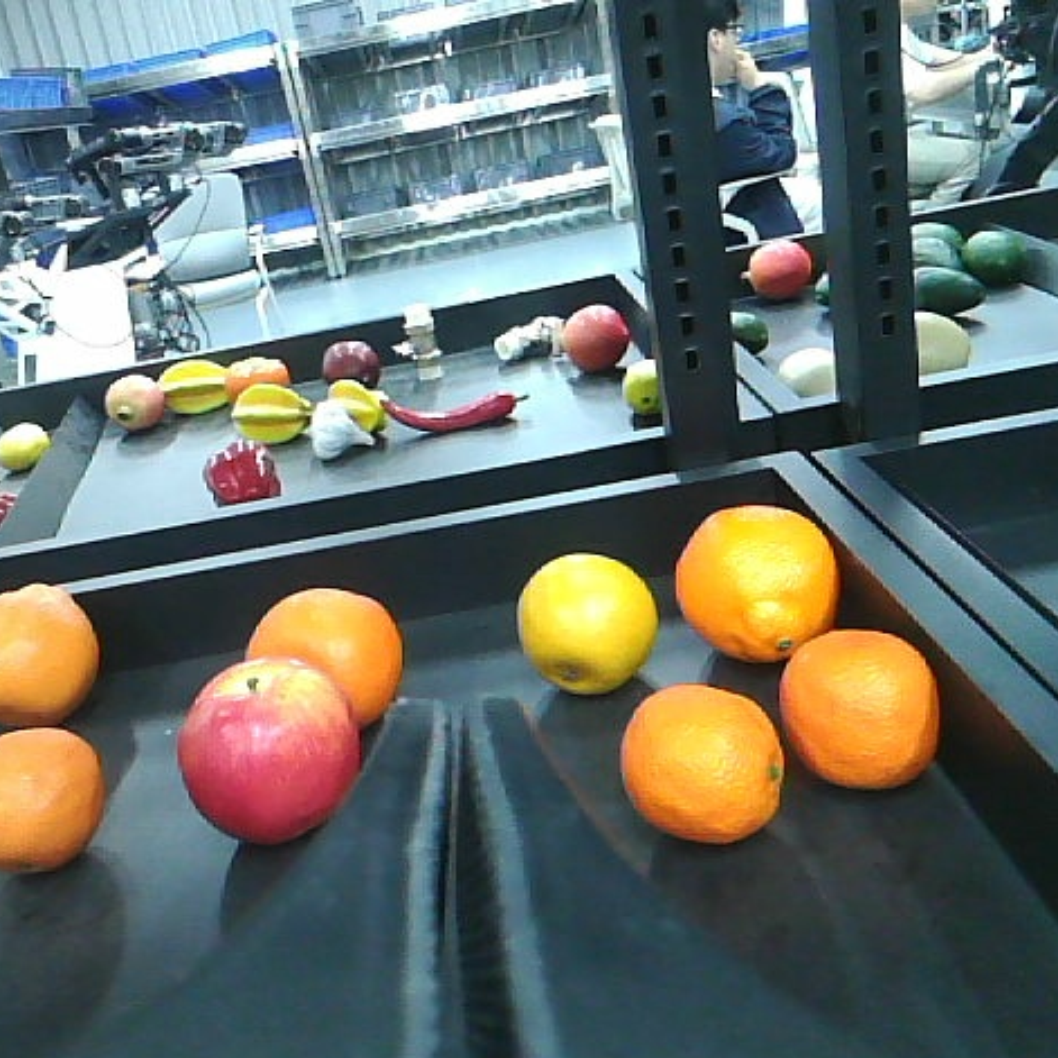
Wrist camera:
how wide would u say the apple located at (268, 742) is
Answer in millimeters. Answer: 92 millimeters
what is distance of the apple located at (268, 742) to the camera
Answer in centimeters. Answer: 56.2 centimeters
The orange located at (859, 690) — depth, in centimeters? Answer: 52.1 centimeters
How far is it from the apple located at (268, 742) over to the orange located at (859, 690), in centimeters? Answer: 28.8 centimeters
